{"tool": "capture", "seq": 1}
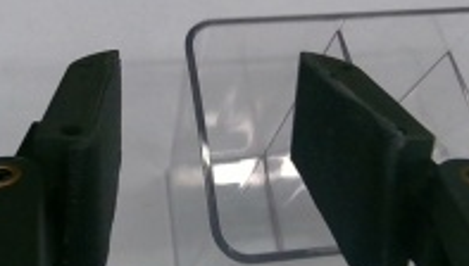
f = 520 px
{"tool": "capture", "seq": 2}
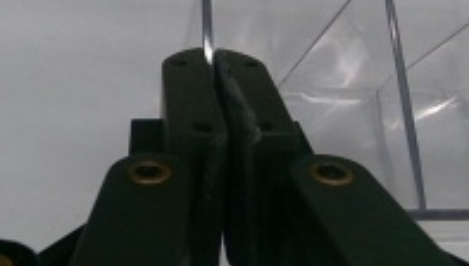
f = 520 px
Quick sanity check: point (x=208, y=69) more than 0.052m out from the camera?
Yes.
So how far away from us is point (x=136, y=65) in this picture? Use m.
0.208
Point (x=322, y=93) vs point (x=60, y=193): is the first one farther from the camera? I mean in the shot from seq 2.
Yes.
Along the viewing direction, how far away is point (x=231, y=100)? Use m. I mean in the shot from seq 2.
0.098
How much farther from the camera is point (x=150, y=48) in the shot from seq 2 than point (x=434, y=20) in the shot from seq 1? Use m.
0.057
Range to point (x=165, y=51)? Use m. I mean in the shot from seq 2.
0.213
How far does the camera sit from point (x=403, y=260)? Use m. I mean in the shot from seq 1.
0.088
